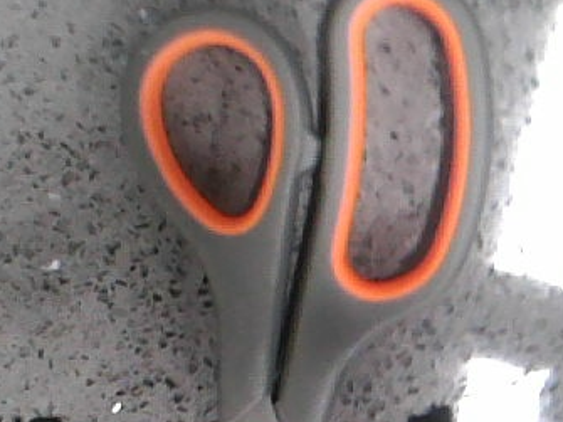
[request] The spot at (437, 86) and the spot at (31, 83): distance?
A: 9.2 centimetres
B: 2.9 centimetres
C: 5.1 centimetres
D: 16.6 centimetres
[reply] A
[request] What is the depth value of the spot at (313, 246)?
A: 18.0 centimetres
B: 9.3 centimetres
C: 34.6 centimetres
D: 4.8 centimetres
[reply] A
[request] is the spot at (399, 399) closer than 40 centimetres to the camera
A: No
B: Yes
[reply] B
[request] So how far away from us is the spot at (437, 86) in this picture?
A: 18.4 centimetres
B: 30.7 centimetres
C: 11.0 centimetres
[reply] A
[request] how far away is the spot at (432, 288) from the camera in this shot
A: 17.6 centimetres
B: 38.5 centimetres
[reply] A
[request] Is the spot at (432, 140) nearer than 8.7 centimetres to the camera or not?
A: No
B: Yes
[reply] A
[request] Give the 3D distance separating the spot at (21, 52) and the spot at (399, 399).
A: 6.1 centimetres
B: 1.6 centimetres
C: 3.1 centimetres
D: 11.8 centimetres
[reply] D
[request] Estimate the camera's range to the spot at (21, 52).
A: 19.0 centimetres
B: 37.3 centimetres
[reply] A
